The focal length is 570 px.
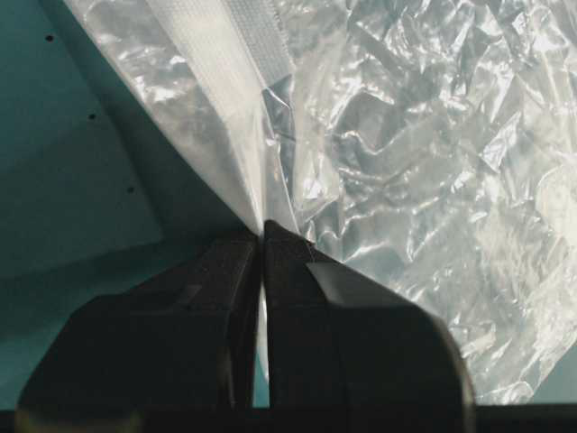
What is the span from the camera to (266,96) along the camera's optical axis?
15.8cm

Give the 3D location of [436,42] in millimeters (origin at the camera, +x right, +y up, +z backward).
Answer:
(49, 53, -179)

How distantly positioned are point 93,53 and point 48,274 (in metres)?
0.050

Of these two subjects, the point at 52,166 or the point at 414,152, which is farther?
the point at 414,152

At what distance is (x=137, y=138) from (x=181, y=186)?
0.94 inches

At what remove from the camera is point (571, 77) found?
19.7cm

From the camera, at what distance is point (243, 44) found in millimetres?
153

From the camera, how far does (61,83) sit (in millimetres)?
111

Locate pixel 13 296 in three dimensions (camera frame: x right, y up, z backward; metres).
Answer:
(-0.050, -0.016, -0.109)

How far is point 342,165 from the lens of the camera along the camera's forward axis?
16.8cm

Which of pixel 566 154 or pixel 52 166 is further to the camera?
pixel 566 154

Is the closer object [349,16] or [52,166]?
[52,166]

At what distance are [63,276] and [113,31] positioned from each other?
2.33 inches

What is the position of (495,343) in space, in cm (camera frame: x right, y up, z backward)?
(7.4, -4.5, -19.5)

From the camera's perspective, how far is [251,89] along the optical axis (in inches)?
6.09

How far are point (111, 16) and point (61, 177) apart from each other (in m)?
0.044

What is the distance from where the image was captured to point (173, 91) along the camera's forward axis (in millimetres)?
142

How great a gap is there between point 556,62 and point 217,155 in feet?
0.413

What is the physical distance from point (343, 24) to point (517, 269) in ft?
0.332

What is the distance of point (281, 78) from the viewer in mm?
159

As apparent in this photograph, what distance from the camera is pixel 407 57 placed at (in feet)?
0.574
